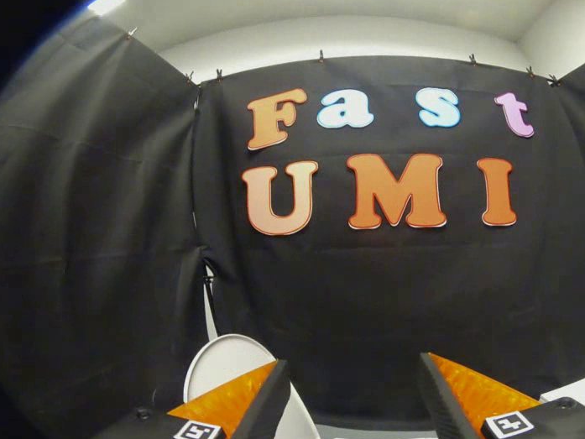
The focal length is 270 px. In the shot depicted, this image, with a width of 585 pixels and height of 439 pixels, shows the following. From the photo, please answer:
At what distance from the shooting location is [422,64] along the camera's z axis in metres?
1.060

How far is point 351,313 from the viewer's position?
102.1 centimetres

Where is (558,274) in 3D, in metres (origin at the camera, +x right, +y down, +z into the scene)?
(1.108, 0.229, 0.732)

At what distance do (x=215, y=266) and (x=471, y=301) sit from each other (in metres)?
1.138

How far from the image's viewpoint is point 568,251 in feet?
2.387

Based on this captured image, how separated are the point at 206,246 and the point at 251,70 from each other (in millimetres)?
1098

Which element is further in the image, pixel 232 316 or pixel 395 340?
pixel 232 316

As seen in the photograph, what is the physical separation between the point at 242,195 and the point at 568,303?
5.263ft

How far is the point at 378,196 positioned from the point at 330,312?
0.570m

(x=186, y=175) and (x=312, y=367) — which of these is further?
(x=186, y=175)

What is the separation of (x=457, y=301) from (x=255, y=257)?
34.43 inches

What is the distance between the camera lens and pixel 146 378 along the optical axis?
0.813 m

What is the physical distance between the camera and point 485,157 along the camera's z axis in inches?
35.82

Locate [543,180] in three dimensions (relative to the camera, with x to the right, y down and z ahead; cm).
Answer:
(104.9, -24.8, 81.1)

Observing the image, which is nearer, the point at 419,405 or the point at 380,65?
the point at 419,405

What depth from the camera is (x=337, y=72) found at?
1.168 m

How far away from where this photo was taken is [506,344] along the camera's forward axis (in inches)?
30.38

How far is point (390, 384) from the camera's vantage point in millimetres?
939

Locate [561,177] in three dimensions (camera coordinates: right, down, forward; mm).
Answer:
(1161, -279, 778)

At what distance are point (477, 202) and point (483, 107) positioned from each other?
1.813ft

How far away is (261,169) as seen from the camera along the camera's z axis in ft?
3.946
